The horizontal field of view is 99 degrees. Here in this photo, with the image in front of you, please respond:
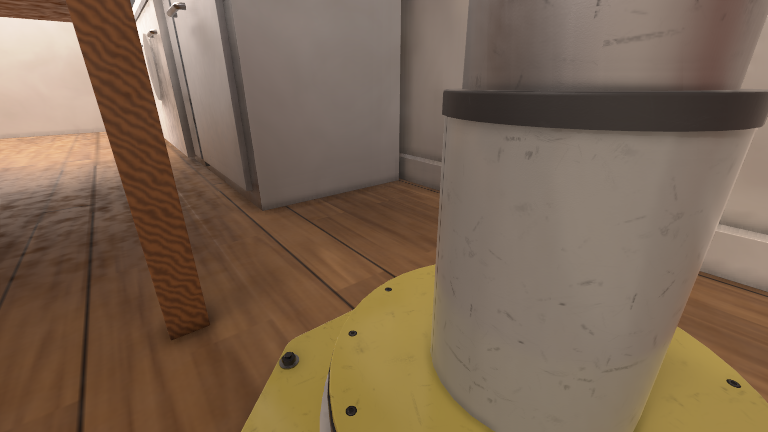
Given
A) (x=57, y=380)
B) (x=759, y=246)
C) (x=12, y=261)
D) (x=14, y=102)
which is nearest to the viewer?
(x=57, y=380)

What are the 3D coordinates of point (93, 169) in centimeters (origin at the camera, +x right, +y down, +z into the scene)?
(-145.6, -23.3, 165.2)

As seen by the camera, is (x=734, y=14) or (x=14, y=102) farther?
(x=14, y=102)

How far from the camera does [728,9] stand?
13.5 centimetres

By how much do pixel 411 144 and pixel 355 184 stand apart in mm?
323

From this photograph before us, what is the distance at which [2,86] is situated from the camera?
2.56 metres

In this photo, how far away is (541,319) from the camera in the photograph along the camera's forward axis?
0.19 meters

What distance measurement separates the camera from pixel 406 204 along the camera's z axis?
1149mm

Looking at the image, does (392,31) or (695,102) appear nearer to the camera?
(695,102)

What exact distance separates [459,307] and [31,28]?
12.973ft

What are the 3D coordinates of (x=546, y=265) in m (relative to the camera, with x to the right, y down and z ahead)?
(0.087, 0.027, 0.177)

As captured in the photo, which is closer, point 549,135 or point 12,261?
point 549,135

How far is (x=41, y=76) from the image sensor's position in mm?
2672

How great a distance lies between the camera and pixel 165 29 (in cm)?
147.4

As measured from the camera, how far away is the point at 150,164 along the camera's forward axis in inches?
17.84

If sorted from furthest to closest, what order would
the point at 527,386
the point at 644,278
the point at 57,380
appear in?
the point at 57,380, the point at 527,386, the point at 644,278

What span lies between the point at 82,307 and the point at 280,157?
0.63m

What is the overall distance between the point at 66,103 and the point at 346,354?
3.82 metres

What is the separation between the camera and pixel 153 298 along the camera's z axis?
64.7 centimetres

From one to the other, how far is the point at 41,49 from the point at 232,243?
3242 mm

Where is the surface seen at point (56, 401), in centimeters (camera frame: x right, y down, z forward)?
(-43.4, 24.6, 43.7)

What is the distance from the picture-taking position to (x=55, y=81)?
272.8 cm

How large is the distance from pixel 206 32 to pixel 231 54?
6.13 inches
